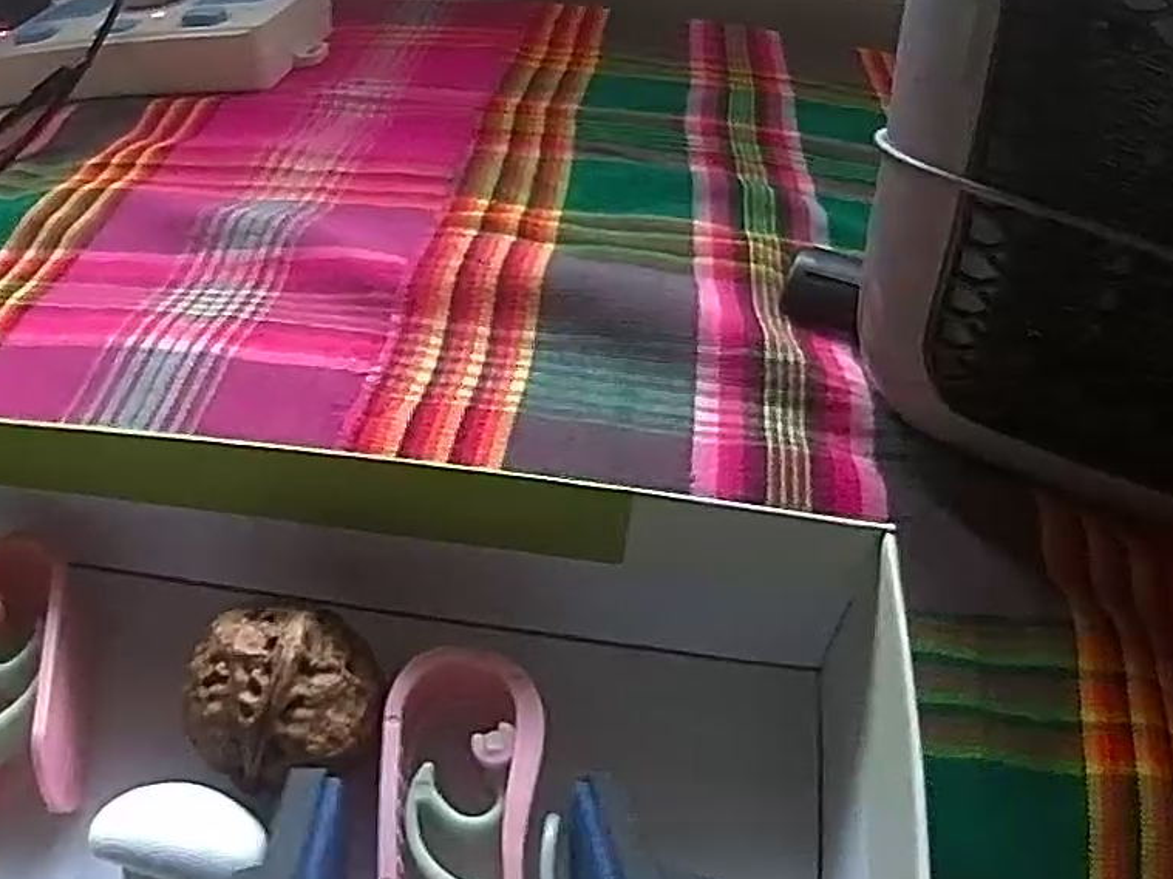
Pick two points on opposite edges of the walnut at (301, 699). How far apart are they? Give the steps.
Real span ~ 2.6 cm
Edges: (184, 699), (379, 699)
Span in pixels = 379 - 184 = 195 px
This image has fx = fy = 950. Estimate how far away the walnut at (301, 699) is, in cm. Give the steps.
Distance from the camera = focal length * real span / span in pixels = 950 * 2.6 / 195 = 12.7 cm
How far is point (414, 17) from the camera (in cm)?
36.5
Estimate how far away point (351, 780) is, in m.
0.132
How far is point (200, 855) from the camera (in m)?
0.108
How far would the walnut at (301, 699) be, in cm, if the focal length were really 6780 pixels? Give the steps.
Distance from the camera = focal length * real span / span in pixels = 6780 * 2.6 / 195 = 90.4 cm
